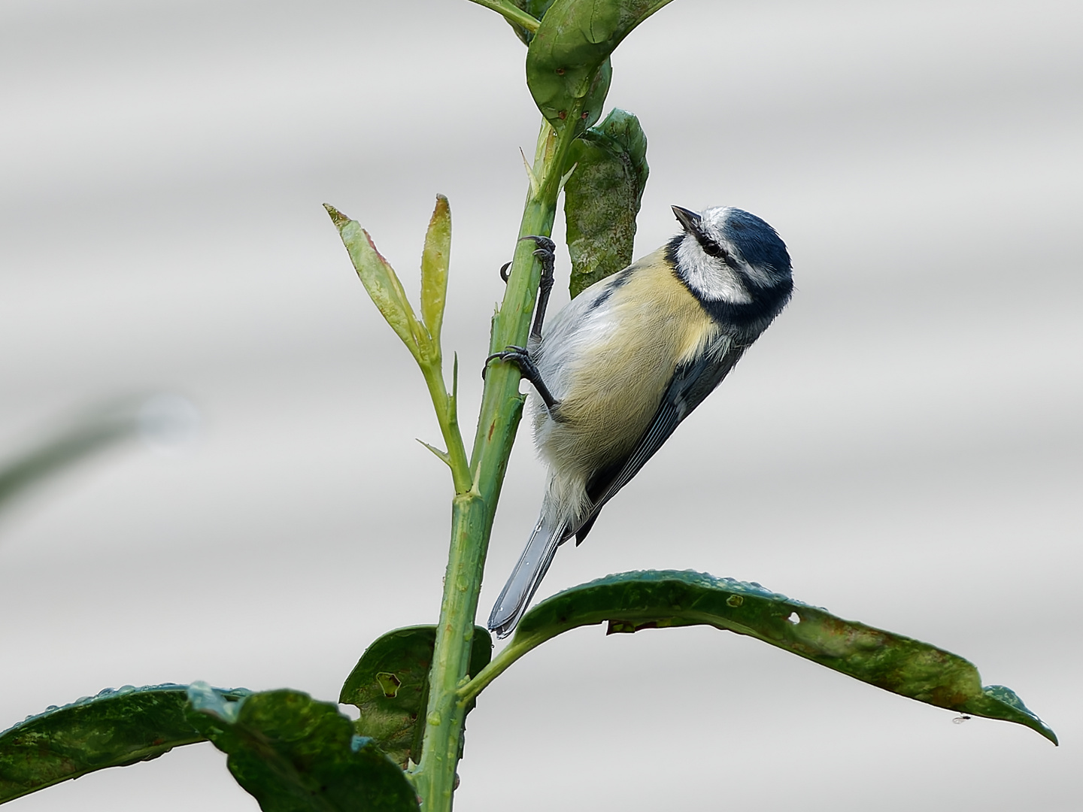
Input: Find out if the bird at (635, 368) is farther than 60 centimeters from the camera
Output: no
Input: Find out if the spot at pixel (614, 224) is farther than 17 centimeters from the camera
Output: yes
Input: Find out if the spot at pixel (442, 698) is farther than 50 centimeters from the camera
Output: no
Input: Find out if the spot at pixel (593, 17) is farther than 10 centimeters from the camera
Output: yes
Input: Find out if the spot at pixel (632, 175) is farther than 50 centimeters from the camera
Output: no
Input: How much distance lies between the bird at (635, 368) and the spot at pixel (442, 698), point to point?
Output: 14.8 centimeters
